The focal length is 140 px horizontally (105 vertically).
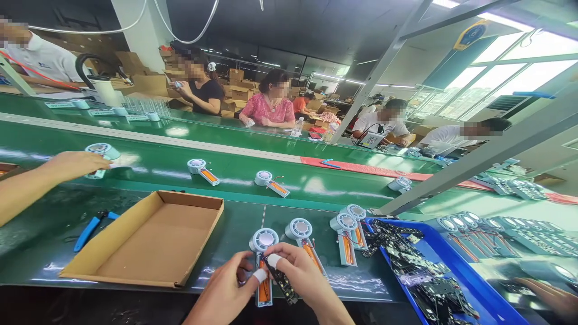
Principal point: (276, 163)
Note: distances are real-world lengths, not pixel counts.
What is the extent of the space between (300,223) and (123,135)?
3.099ft

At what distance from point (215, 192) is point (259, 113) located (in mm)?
978

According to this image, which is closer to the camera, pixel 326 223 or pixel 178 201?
pixel 178 201

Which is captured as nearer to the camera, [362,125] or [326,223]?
[326,223]

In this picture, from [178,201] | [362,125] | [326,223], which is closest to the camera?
[178,201]

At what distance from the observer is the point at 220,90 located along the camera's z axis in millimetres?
1277

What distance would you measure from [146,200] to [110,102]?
1179mm

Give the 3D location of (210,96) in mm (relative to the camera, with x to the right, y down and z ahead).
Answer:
(-595, -799, 1274)

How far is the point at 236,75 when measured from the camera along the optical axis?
13.493 ft

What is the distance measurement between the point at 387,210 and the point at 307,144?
0.792 m

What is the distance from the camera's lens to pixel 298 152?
4.153ft

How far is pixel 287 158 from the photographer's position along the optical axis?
0.767 metres

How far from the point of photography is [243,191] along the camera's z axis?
20.21 inches

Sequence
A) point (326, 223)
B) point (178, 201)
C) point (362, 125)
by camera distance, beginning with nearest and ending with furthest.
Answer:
point (178, 201)
point (326, 223)
point (362, 125)

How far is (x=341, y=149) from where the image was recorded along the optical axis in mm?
1220

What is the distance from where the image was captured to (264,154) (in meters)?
0.766

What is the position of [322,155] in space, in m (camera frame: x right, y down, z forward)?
(0.426, -0.098, 1.328)

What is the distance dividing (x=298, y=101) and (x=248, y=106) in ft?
6.913

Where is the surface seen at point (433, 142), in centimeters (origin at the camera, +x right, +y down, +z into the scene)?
(153.0, -26.8, 138.2)

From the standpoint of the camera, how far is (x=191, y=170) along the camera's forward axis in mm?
533

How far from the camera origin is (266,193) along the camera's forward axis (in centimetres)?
53.0

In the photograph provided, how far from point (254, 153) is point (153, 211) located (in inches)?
19.50
